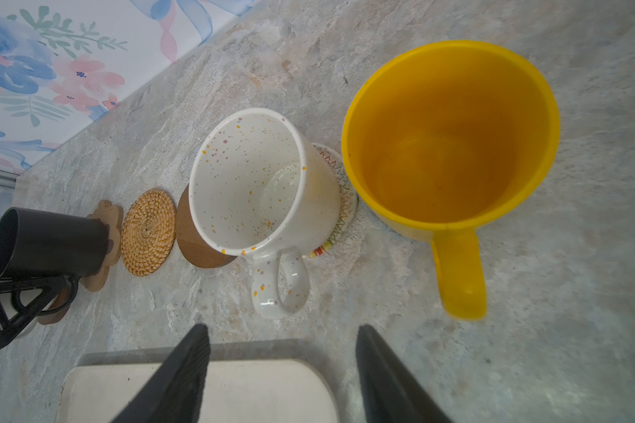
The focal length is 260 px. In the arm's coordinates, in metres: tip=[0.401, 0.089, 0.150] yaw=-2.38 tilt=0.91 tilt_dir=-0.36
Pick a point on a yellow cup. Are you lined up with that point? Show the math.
Yellow cup: at (427, 149)
Where the gripper would land, going straight down: (360, 308)
Offset right in the image ≈ 0.065 m
Offset up in the image ≈ 0.107 m
Image right, in the arm's axes = (cos(yaw), sin(yaw)) = (cos(-2.38), sin(-2.38)) = (-0.724, -0.690)
Image up, in the arm's axes = (-sin(yaw), cos(yaw)) = (0.690, -0.724)
Move = offset right × image right + offset up × image up = 0.065 × (-0.724, -0.690) + 0.107 × (0.690, -0.724) = (0.027, -0.122) m
Target = tip + move = (0.401, 0.089) + (0.027, -0.122) = (0.428, -0.033) m
Length of the move = √(0.027² + (-0.122)²) = 0.125 m
Lined up (within 0.02 m)? 0.125 ≥ 0.02, so no
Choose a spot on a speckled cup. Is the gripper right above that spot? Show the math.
Speckled cup: at (264, 194)
Where the gripper would land, going straight down: (360, 308)
Offset right in the image ≈ -0.080 m
Offset up in the image ≈ 0.096 m
Image right, in the arm's axes = (cos(yaw), sin(yaw)) = (cos(-2.38), sin(-2.38)) = (-0.724, -0.690)
Image up, in the arm's axes = (-sin(yaw), cos(yaw)) = (0.690, -0.724)
Move = offset right × image right + offset up × image up = -0.080 × (-0.724, -0.690) + 0.096 × (0.690, -0.724) = (0.124, -0.014) m
Target = tip + move = (0.401, 0.089) + (0.124, -0.014) = (0.525, 0.075) m
Length of the move = √(0.124² + (-0.014)²) = 0.125 m
Lined up (within 0.02 m)? 0.125 ≥ 0.02, so no
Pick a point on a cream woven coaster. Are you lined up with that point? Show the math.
Cream woven coaster: at (147, 238)
Where the gripper would land, going straight down: (360, 308)
Offset right in the image ≈ -0.266 m
Offset up in the image ≈ 0.072 m
Image right, in the arm's axes = (cos(yaw), sin(yaw)) = (cos(-2.38), sin(-2.38)) = (-0.724, -0.690)
Image up, in the arm's axes = (-sin(yaw), cos(yaw)) = (0.690, -0.724)
Move = offset right × image right + offset up × image up = -0.266 × (-0.724, -0.690) + 0.072 × (0.690, -0.724) = (0.242, 0.131) m
Target = tip + move = (0.401, 0.089) + (0.242, 0.131) = (0.643, 0.220) m
Length of the move = √(0.242² + 0.131²) = 0.275 m
Lined up (within 0.02 m)? 0.275 ≥ 0.02, so no
